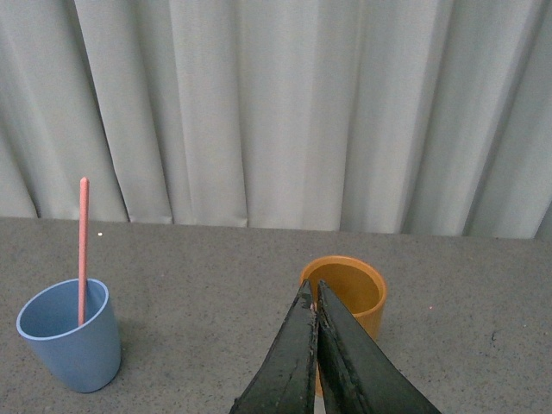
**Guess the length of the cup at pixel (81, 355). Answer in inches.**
The object referred to as the cup at pixel (81, 355) is roughly 4.6 inches long.

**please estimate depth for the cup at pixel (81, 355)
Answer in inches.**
From the lens, the cup at pixel (81, 355) is about 12.7 inches away.

